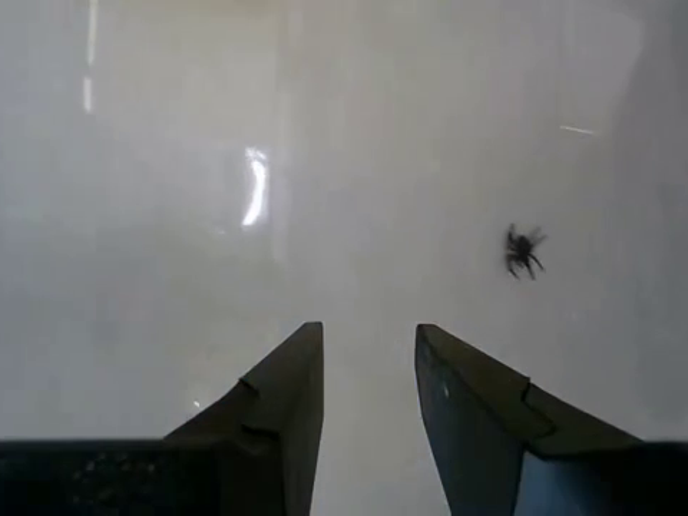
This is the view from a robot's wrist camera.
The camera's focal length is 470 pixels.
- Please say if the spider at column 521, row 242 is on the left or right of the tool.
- Right.
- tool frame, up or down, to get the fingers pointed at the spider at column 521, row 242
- Down.
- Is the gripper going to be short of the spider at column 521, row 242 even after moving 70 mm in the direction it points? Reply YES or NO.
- YES.
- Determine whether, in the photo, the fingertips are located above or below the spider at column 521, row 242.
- Below.
